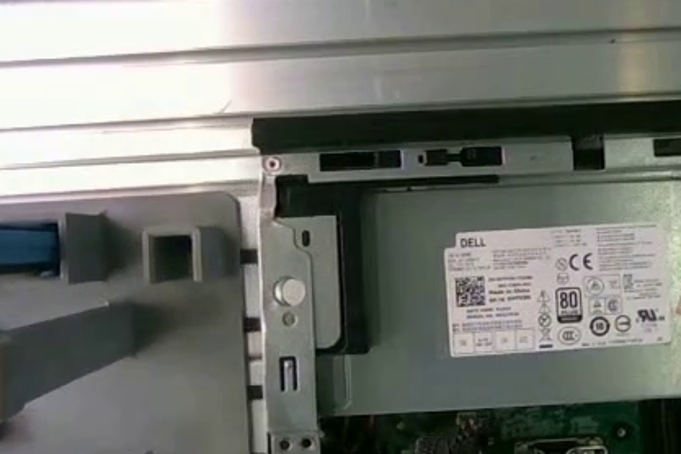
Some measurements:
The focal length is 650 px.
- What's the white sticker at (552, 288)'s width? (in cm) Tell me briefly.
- 4.2 centimetres
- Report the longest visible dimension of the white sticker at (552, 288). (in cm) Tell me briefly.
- About 7.7 centimetres.
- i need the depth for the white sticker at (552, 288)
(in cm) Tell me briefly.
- I'd say 22.3 centimetres.
